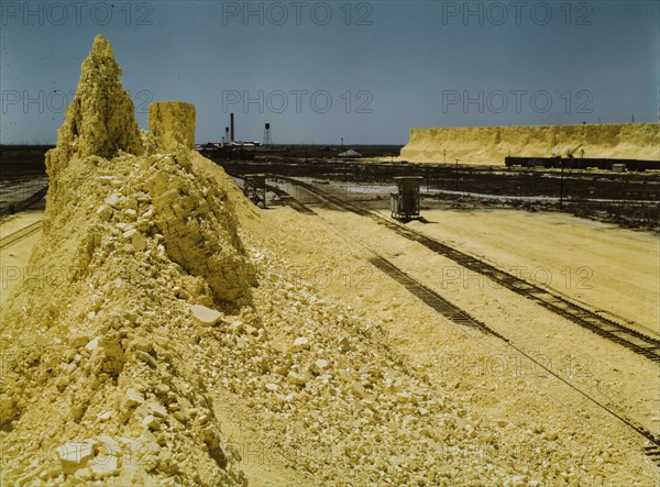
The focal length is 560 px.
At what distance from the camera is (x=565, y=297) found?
53.5 ft

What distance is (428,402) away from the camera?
339 inches

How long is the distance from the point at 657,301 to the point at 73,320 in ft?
52.6

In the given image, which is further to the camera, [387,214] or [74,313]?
[387,214]

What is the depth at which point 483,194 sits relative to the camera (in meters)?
45.2

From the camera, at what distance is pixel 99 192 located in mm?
8367

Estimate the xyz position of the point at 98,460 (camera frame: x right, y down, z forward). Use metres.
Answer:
(-1.76, 1.65, 4.23)

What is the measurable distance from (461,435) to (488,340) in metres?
5.01

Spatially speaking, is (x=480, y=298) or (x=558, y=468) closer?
(x=558, y=468)

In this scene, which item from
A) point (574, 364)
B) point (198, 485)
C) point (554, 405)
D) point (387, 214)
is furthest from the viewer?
point (387, 214)

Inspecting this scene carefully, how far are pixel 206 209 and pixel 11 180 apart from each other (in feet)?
175

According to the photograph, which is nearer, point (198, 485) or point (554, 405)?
point (198, 485)

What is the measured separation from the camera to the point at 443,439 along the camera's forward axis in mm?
7715

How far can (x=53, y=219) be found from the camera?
9680mm

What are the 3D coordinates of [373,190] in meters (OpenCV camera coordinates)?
(3.64, -4.43, 46.72)

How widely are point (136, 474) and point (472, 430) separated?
559 cm

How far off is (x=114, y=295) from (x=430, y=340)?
818cm

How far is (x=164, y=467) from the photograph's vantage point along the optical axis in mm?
4320

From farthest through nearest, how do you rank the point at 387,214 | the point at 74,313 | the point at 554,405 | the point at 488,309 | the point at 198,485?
the point at 387,214, the point at 488,309, the point at 554,405, the point at 74,313, the point at 198,485

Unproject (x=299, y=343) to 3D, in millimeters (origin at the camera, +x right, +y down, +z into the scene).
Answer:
(-437, 1447, 8055)

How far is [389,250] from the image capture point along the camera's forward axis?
2253cm

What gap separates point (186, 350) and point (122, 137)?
5.58 meters

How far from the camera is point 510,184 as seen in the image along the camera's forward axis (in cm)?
5197
